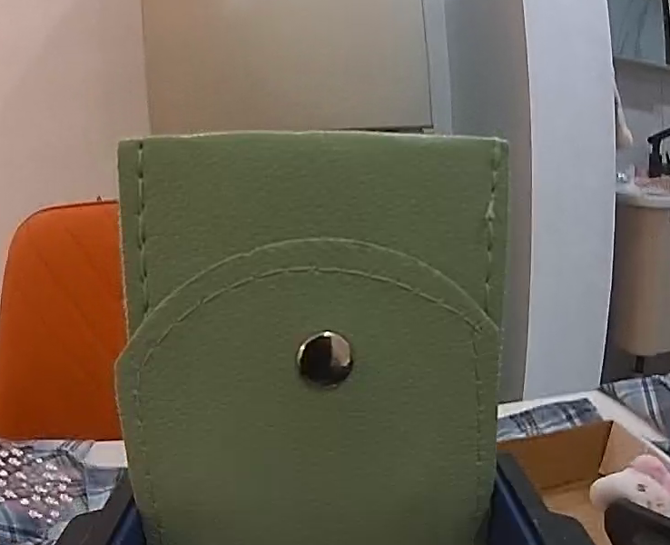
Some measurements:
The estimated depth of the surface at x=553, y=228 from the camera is 1191mm.
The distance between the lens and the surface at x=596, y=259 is 1227mm.
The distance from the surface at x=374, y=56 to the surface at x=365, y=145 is 965mm.
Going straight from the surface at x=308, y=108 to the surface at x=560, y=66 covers 594mm.
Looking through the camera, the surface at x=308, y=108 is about 977mm away.
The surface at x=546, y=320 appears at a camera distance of 1236mm.
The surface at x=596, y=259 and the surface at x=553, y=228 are 151mm apart.
